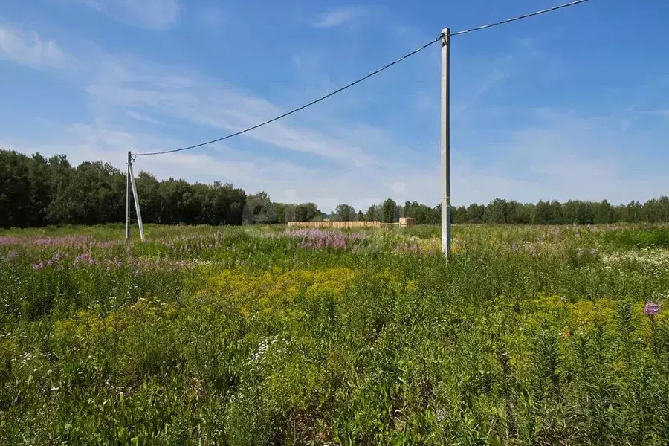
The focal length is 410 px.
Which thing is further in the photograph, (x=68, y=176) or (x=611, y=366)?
(x=68, y=176)

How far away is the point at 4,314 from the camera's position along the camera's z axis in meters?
6.17

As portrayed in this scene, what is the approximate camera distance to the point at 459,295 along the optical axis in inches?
232

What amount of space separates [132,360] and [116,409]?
1010 mm

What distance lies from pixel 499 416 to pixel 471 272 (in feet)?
14.9

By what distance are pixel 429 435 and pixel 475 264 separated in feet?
16.8

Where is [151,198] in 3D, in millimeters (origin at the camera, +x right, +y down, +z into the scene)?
(-25408, -3429, 55750)

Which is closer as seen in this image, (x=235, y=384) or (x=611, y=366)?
(x=611, y=366)

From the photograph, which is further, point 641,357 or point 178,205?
point 178,205

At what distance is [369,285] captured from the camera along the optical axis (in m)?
6.41

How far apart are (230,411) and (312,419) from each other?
0.75m

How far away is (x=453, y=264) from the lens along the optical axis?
25.0ft

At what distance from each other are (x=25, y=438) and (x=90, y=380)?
130 centimetres

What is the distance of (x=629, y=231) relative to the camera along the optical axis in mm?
17130

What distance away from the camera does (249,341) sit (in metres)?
4.63

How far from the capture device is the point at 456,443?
2.31 metres

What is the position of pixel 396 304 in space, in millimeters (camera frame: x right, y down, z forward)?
(794, 1047, 5264)

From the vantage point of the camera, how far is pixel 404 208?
6061 cm

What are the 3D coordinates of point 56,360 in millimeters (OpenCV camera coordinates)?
(-3124, 1540, 4506)

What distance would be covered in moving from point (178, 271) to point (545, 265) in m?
7.48

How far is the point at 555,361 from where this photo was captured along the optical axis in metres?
2.93

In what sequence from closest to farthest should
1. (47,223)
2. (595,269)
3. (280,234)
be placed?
(595,269)
(280,234)
(47,223)

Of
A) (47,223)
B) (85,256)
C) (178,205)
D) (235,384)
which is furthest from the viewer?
(178,205)
